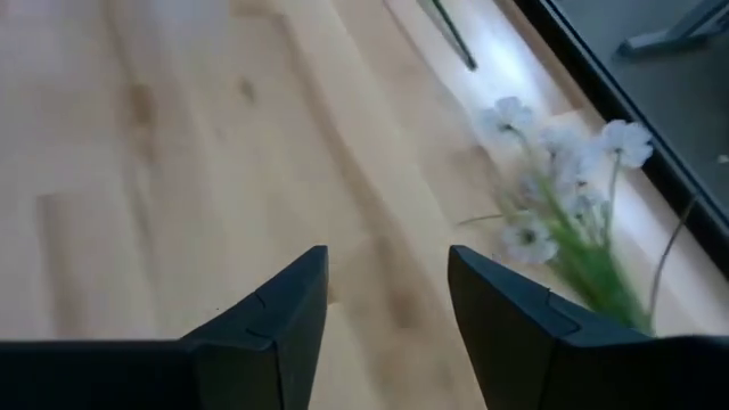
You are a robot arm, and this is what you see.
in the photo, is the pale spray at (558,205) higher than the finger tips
Yes.
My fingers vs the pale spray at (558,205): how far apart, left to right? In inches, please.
4.7 in to the right, more or less.
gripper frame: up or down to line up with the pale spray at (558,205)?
It's down in the gripper's frame.
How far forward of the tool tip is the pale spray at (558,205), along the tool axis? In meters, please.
I'd say 0.134 m.
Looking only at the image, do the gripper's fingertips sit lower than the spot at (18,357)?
No.
